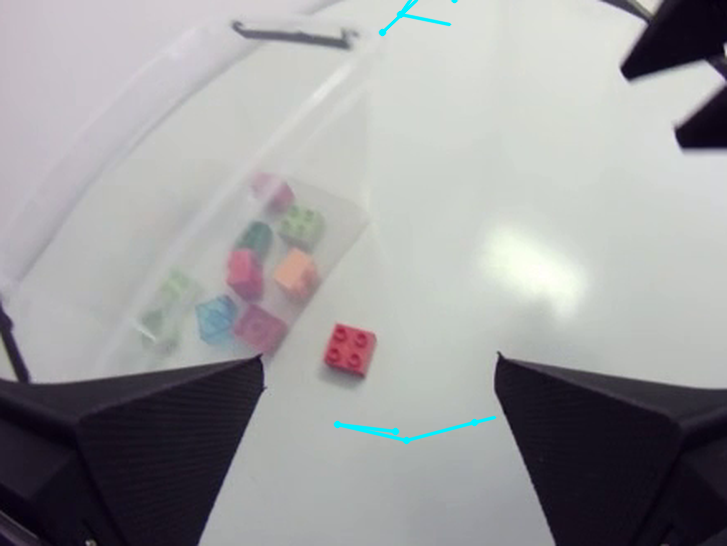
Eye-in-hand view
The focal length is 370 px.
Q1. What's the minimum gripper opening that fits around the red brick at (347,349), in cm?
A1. 3.4

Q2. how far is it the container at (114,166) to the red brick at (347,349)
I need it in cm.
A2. 23.0

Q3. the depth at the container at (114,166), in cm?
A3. 22.7

